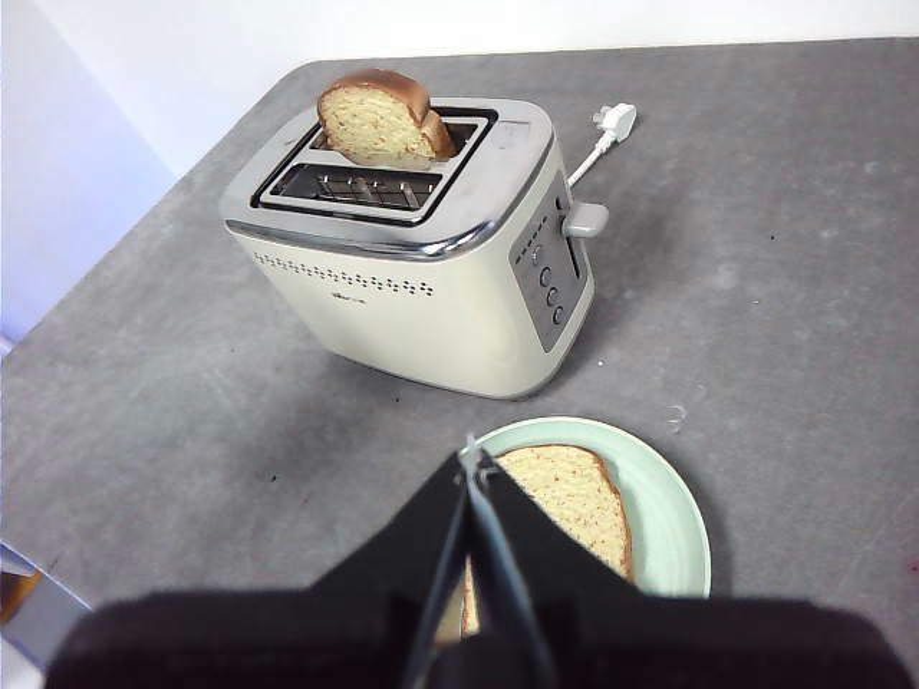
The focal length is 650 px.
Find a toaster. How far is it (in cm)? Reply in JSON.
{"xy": [445, 276], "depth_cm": 39.9}
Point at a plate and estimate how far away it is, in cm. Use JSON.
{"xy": [671, 556], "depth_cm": 40.4}
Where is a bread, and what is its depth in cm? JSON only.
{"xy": [378, 118], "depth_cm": 46.2}
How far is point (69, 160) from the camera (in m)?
1.380
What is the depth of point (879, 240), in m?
0.501
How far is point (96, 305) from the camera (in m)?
0.808
